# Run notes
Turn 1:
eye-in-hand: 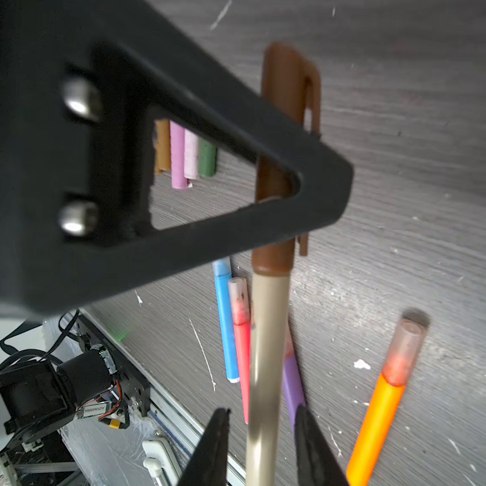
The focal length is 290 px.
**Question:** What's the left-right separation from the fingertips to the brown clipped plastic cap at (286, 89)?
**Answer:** right 0.7cm

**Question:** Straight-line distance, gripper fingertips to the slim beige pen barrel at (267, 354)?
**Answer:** 2.2cm

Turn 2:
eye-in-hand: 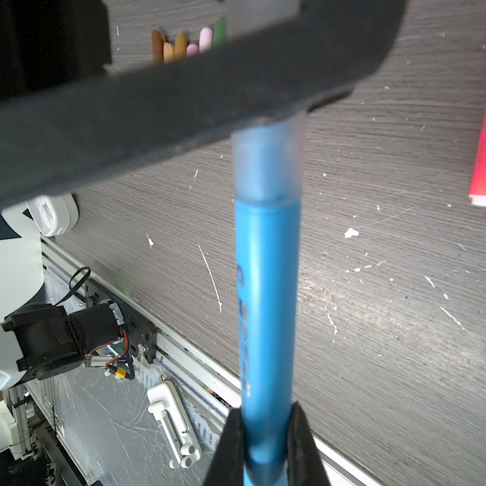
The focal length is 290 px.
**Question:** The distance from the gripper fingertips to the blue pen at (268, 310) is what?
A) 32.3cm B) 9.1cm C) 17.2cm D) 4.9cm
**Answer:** D

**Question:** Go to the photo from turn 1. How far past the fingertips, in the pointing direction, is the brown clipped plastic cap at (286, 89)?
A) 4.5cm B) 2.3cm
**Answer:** B

